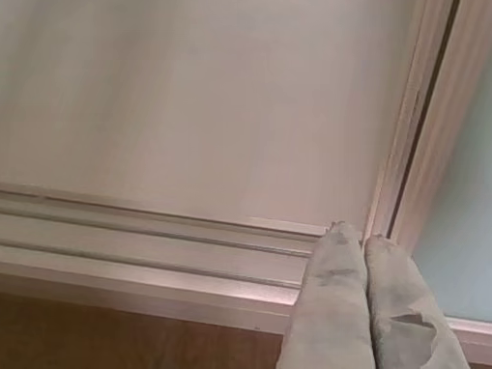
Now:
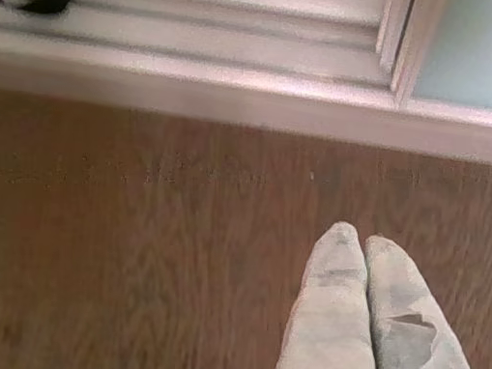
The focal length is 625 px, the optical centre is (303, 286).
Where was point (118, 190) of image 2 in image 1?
out of view
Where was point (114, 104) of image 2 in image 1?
[120, 310]
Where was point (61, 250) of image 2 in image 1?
out of view
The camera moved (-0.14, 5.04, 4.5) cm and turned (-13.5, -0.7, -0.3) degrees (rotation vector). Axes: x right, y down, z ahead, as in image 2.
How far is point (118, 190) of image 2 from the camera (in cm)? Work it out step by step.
Match in image 1: out of view, so can't triangulate
Depth by eye ≈ 63.4 cm
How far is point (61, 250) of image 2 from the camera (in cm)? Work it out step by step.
Match in image 1: out of view, so can't triangulate
Depth by eye ≈ 61.8 cm
